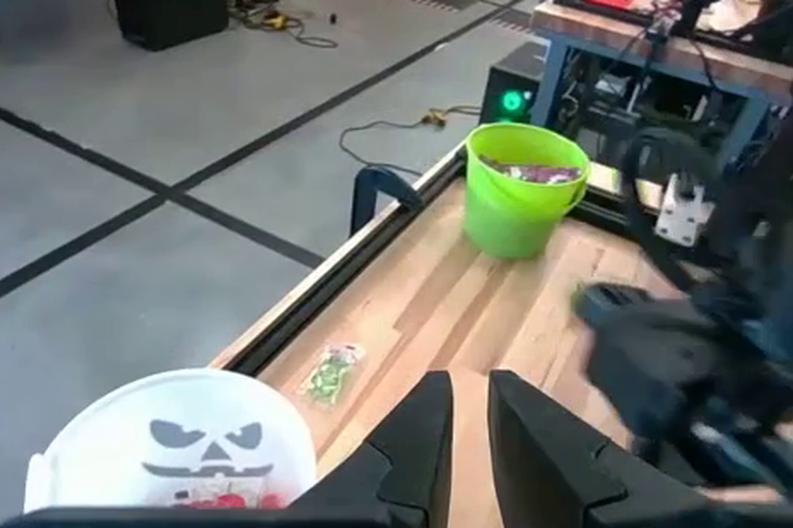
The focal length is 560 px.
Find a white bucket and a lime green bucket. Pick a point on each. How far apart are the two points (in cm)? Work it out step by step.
White bucket: at (190, 440), depth ≈ 38.5 cm
Lime green bucket: at (516, 209), depth ≈ 62.3 cm
Gap across the image ≈ 33.4 cm
Depth gap = 62.3 - 38.5 = 23.8 cm
Distance = √(gap across the image² + depth gap²) = √(33.4² + 23.8²) = 41.0 cm
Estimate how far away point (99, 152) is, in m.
2.317
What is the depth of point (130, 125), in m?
2.521
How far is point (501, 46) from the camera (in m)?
4.010
